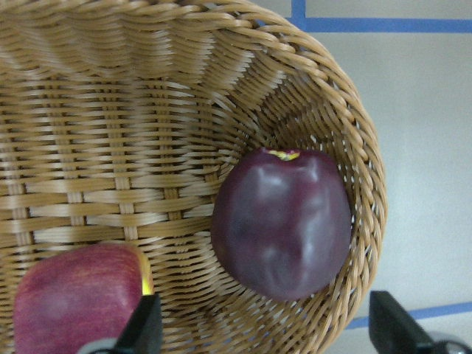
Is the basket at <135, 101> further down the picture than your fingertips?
no
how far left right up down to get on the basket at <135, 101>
77 millimetres to the left; 99 millimetres up
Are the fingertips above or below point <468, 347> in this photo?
above
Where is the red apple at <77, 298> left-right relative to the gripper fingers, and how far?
94 millimetres to the left
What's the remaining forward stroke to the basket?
68 millimetres
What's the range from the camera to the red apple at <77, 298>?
176 millimetres
